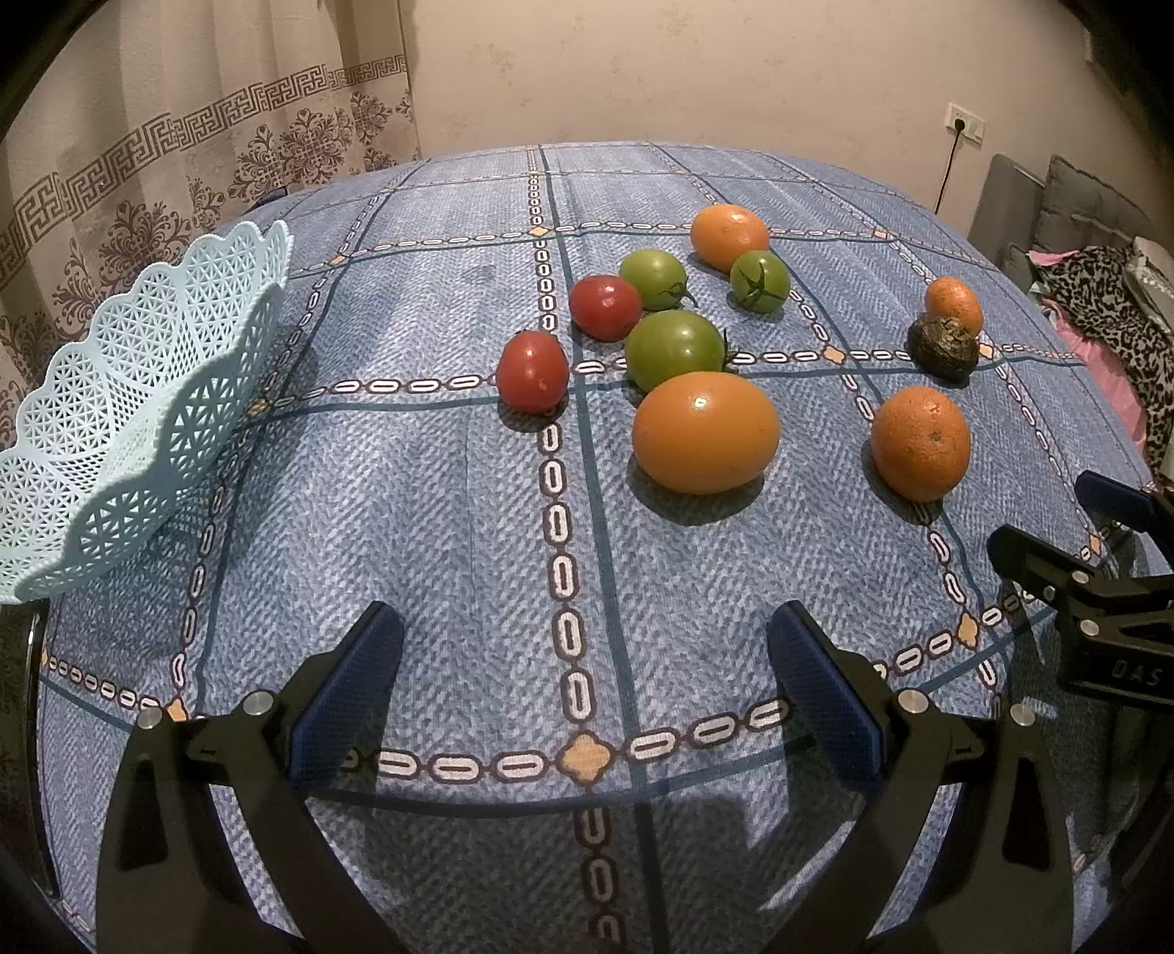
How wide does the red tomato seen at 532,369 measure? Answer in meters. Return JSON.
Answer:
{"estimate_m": 0.024}
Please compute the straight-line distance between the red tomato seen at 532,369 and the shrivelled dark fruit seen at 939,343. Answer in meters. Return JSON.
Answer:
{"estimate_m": 0.191}
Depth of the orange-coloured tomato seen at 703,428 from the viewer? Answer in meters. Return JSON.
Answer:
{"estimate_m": 0.112}
